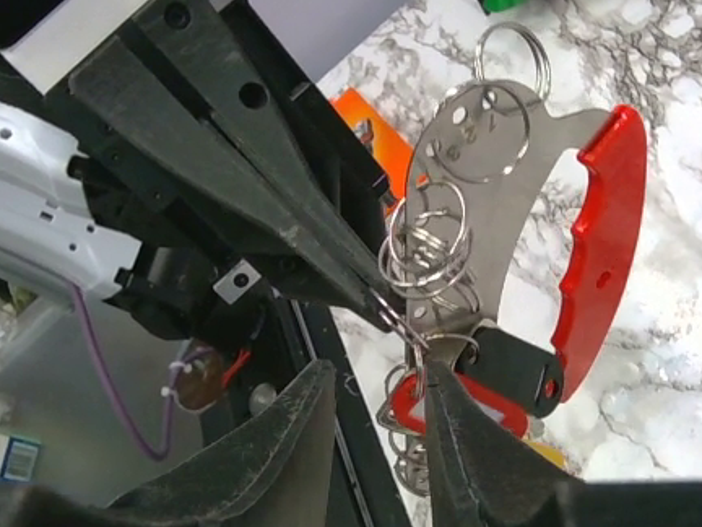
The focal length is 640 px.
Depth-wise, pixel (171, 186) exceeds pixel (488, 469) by fourteen centimetres.
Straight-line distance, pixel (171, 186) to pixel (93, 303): sixty-seven centimetres.
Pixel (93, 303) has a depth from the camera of eighty-three centimetres.
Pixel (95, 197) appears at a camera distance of thirty-six centimetres.
